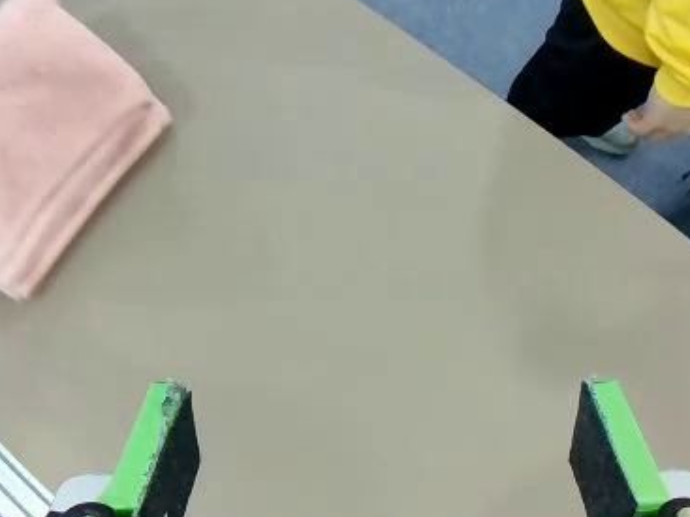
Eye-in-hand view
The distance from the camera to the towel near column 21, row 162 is 56.9 cm.
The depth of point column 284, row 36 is 71.2 cm.
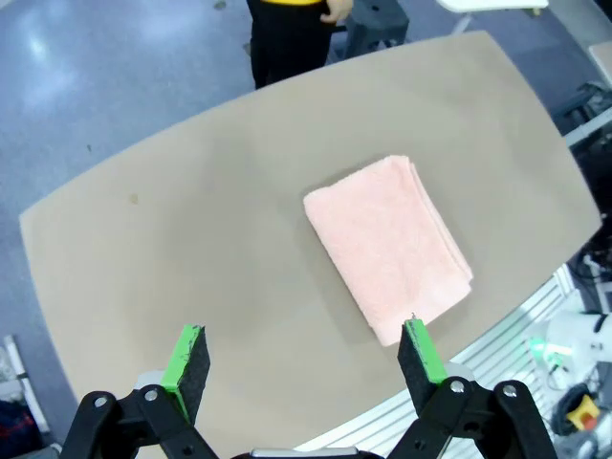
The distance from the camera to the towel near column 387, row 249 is 51.8 cm.
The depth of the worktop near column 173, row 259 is 54.1 cm.
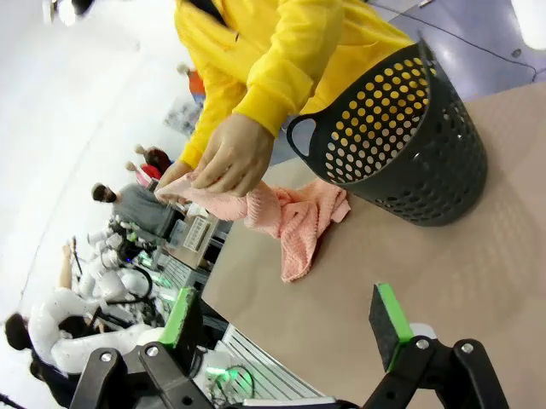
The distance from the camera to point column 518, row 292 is 30.0 cm.
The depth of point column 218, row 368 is 98.7 cm.
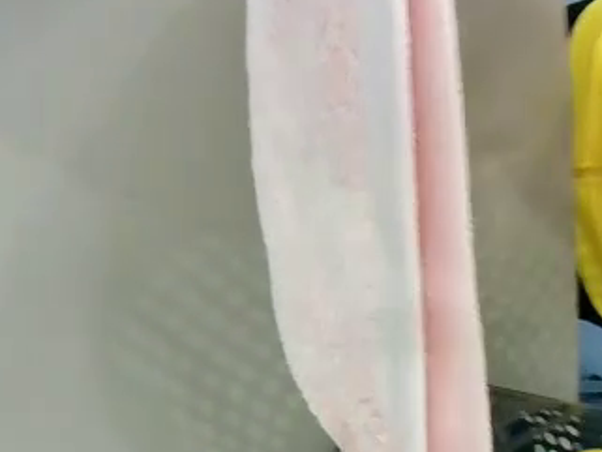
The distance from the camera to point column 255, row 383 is 56.8 cm.
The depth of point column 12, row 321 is 52.3 cm.
